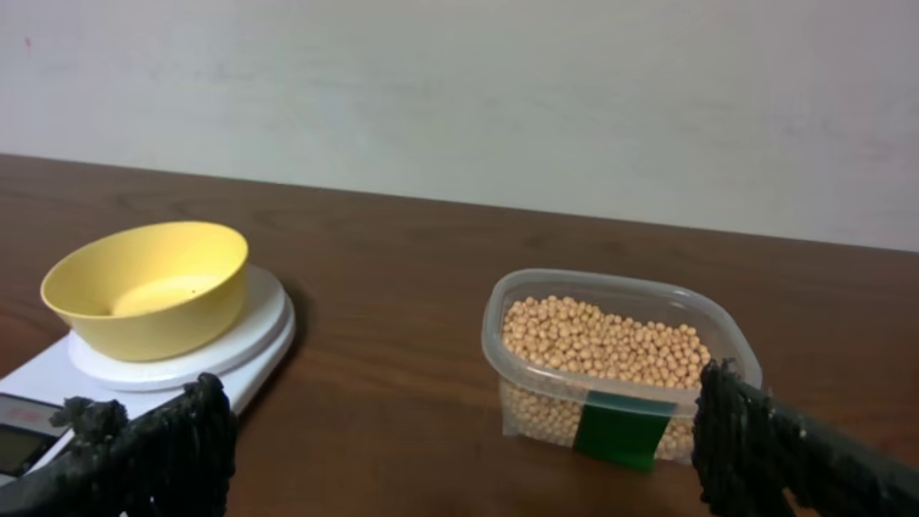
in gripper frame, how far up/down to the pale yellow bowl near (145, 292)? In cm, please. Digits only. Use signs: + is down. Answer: 9.6
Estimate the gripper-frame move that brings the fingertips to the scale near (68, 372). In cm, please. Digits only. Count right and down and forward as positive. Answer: (-25.5, 12.4, 16.9)
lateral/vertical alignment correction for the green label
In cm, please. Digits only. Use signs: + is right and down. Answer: (9.3, 12.8)
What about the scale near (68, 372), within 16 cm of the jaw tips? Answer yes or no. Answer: no
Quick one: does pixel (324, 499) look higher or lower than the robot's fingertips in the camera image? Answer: lower
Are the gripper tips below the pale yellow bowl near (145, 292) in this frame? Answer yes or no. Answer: yes
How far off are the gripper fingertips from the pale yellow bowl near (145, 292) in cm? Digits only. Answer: 33.8
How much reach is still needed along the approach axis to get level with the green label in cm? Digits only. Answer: 12.6
